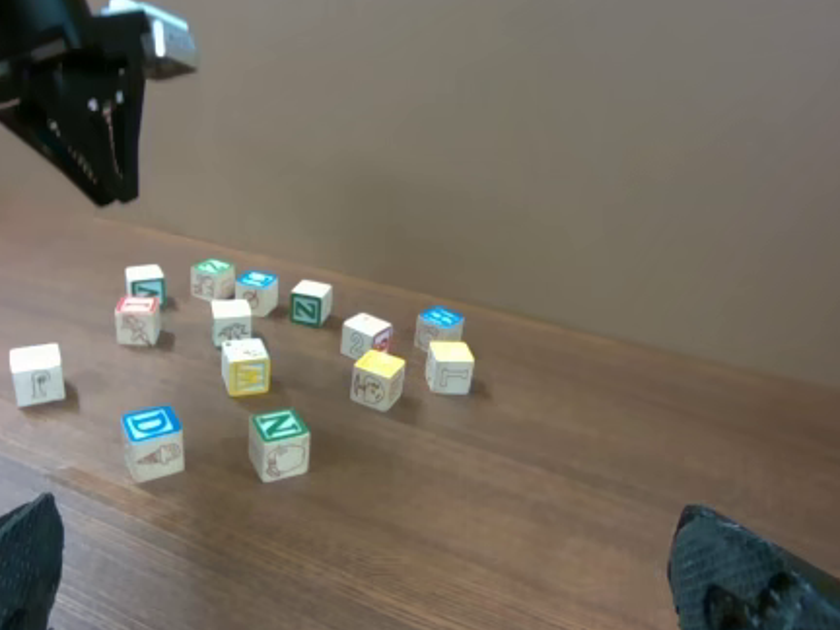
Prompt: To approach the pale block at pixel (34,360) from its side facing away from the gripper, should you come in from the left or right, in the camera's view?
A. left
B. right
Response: A. left

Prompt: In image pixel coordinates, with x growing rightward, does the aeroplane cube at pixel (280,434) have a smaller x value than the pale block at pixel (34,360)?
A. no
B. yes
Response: A. no

